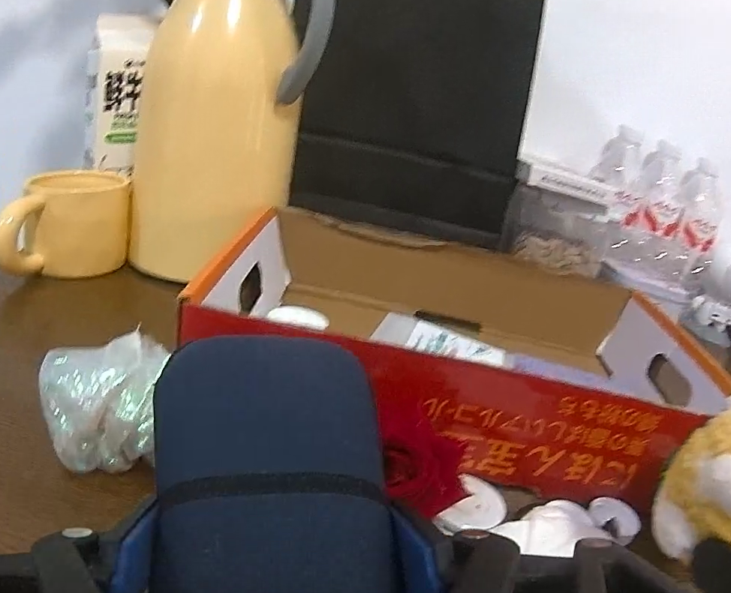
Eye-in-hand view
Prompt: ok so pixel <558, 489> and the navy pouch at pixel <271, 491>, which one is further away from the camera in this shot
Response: Pixel <558, 489>

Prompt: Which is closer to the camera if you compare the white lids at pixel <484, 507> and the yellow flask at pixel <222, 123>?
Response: The white lids

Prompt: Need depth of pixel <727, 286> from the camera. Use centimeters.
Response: 65.2 cm

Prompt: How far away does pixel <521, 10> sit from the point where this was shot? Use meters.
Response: 0.506 m

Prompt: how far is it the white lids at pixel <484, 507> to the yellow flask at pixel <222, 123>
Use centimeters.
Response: 33.2 cm

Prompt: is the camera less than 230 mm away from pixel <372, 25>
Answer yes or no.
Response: No

